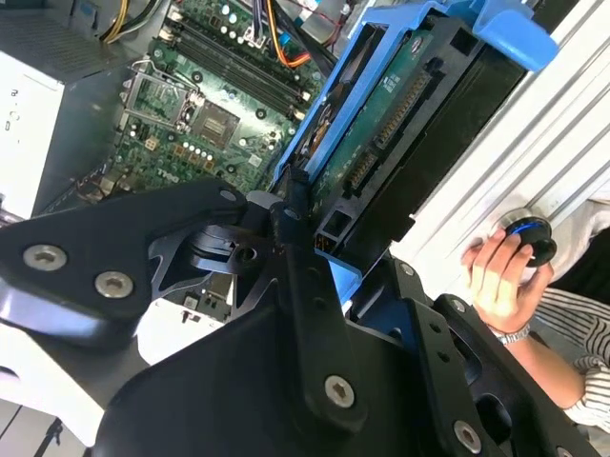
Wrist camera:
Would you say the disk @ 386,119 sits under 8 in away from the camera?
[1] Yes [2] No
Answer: [1] Yes
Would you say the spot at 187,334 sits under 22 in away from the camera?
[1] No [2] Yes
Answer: [2] Yes
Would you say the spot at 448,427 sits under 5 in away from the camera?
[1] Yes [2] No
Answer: [1] Yes
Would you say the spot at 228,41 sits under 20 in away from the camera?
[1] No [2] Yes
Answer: [2] Yes
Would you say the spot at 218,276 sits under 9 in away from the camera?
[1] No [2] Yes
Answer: [1] No
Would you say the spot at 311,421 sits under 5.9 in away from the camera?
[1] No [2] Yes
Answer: [2] Yes
